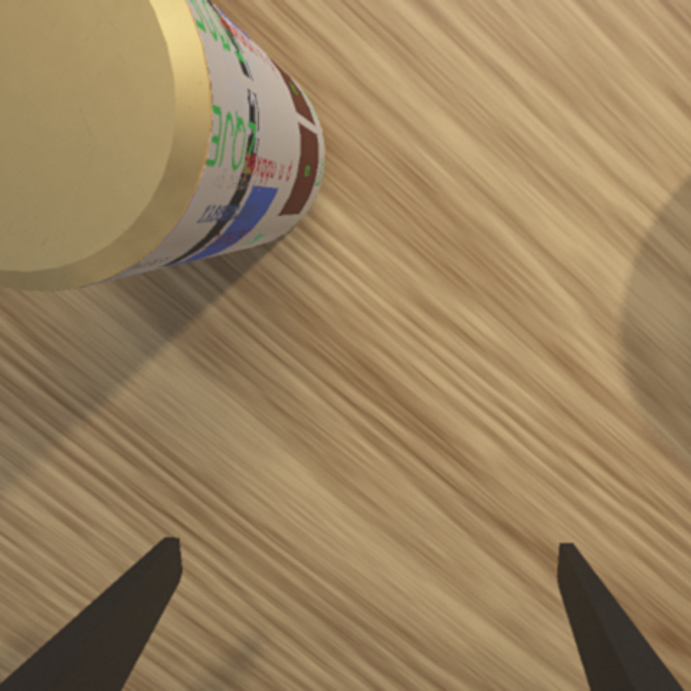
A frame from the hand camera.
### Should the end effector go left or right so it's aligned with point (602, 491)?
right

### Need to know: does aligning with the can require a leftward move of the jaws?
Yep.

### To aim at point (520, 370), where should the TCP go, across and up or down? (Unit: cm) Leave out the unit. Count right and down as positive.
[5.0, -1.0]

